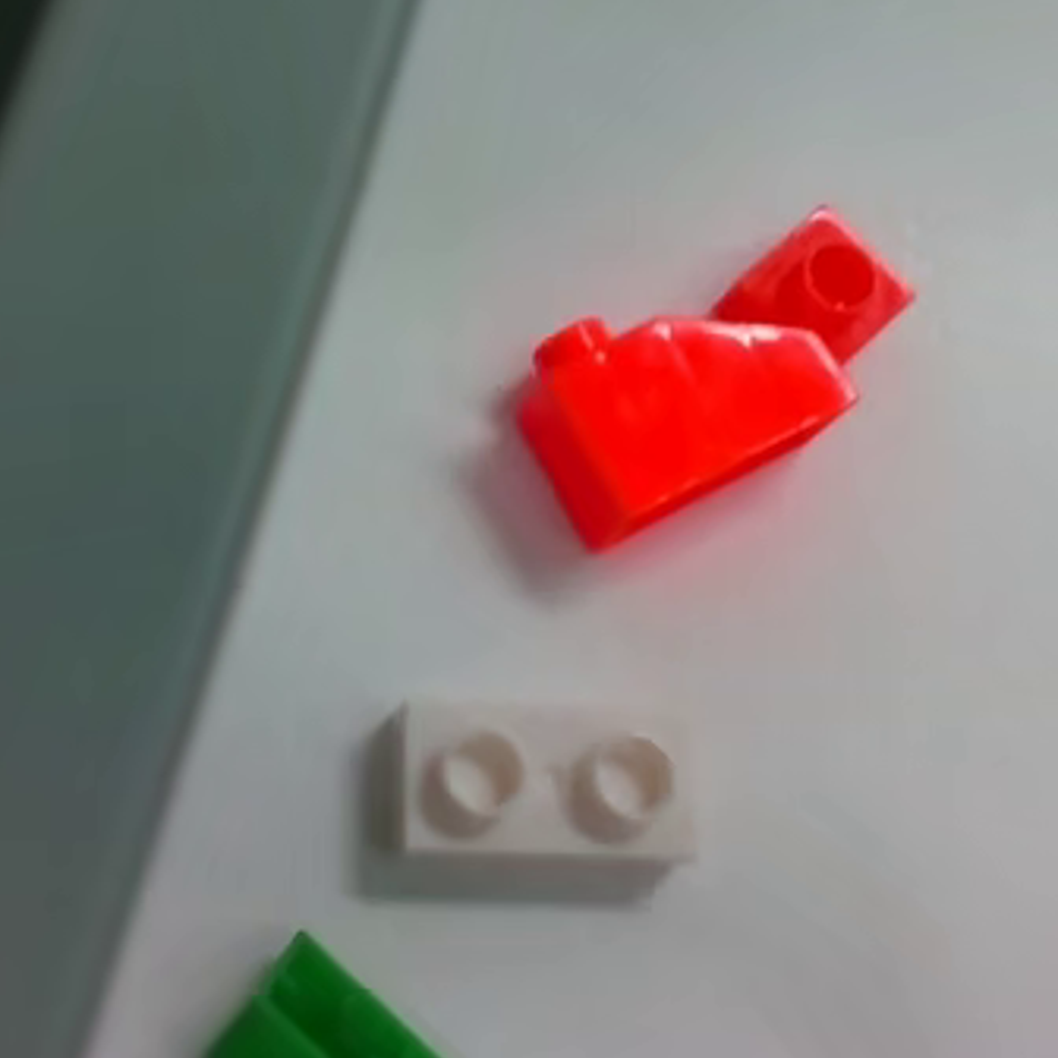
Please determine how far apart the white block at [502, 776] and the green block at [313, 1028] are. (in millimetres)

31 millimetres

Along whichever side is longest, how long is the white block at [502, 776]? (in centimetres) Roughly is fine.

3 centimetres

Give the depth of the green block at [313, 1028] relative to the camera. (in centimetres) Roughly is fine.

19 centimetres

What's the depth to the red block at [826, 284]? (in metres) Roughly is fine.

0.23 metres

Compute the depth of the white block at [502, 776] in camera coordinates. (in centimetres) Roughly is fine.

20 centimetres

